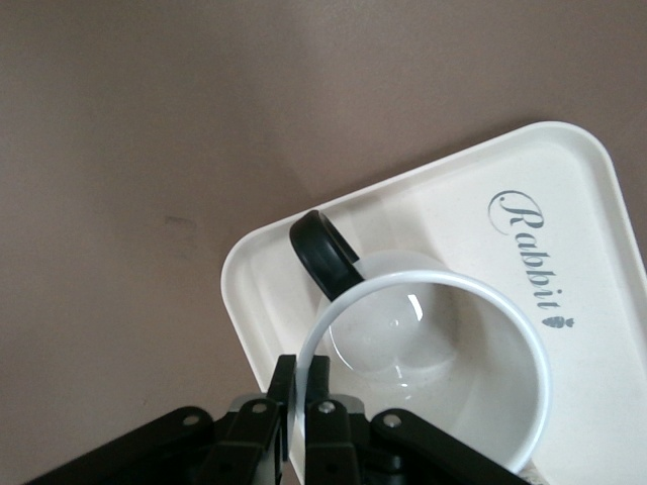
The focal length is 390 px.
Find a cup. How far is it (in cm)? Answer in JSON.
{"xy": [426, 338], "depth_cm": 21.7}
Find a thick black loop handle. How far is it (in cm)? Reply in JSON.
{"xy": [327, 257], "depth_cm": 15.1}
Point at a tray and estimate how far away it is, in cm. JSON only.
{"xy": [522, 212], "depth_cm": 21.5}
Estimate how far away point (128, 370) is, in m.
0.245
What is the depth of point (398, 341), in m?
0.221
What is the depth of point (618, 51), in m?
0.204
